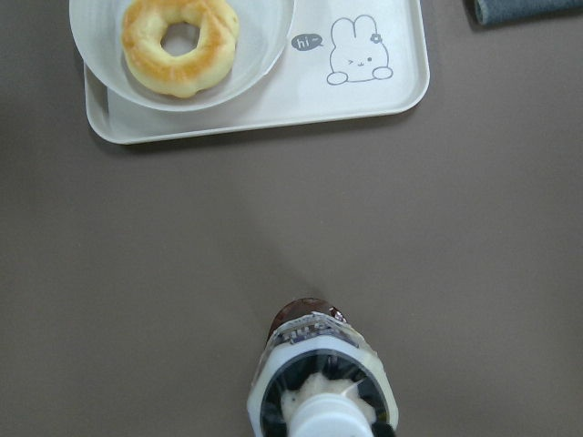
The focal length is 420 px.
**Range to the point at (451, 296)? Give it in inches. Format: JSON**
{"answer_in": 14.3}

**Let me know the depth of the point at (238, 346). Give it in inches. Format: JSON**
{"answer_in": 14.4}

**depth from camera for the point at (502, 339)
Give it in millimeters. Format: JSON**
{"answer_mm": 360}

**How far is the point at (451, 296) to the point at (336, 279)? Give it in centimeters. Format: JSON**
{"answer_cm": 10.0}

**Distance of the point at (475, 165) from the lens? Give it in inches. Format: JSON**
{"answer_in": 14.7}

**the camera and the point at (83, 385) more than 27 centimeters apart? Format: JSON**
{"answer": true}

